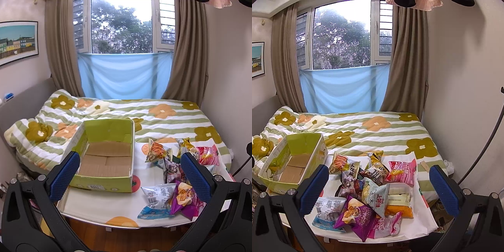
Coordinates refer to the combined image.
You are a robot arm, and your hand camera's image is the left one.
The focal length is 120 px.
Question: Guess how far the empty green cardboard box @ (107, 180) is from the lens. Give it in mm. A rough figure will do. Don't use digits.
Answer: three hundred eighteen millimetres

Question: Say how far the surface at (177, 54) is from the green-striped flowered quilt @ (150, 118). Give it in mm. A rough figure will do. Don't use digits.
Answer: eight hundred forty-five millimetres

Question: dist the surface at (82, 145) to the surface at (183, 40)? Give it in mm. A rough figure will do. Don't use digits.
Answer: one thousand four hundred seventy-three millimetres

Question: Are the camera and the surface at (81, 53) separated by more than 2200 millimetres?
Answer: no

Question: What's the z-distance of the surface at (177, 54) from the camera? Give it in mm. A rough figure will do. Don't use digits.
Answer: one thousand one hundred sixteen millimetres

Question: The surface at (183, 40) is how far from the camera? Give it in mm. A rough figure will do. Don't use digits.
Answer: one thousand eight millimetres

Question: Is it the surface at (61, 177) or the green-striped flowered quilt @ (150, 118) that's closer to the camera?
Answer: the surface at (61, 177)

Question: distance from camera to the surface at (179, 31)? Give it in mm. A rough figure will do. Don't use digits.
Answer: nine hundred sixty-four millimetres

